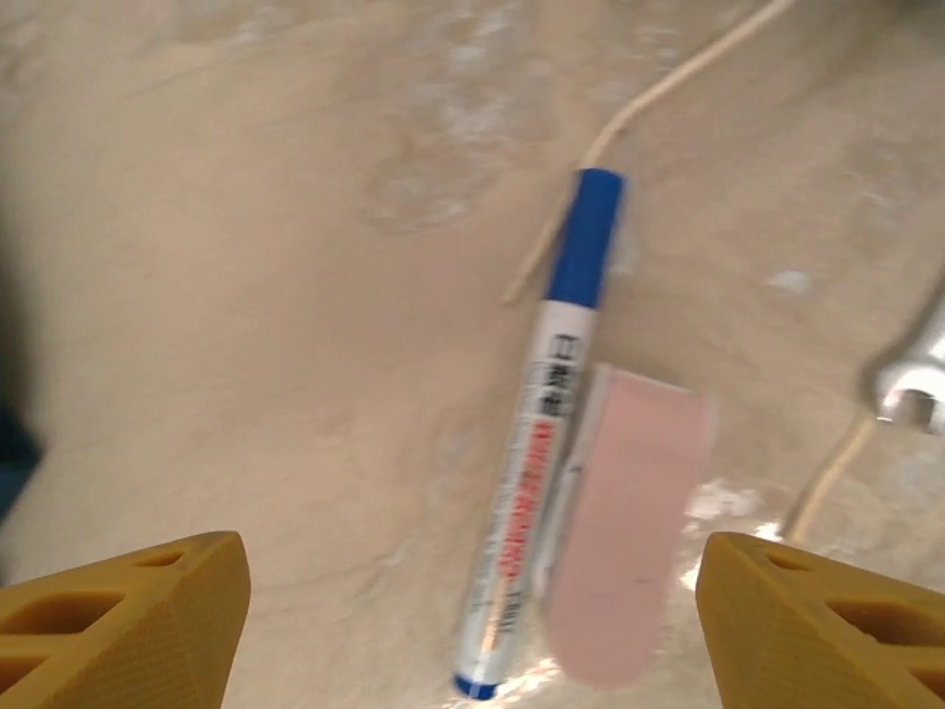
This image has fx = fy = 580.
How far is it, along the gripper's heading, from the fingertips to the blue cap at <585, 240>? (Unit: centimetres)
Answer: 7.3 cm
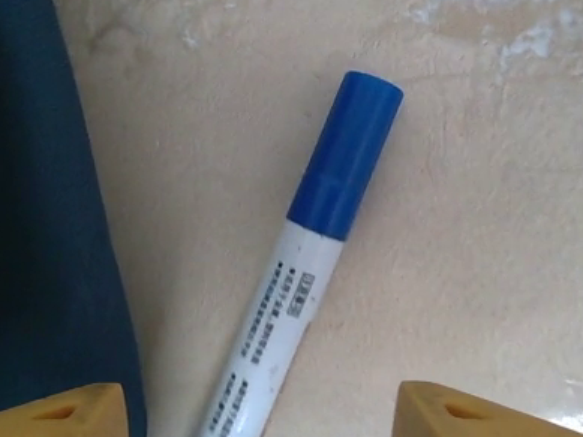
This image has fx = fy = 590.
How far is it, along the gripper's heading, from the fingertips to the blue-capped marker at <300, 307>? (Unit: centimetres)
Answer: 3.2 cm
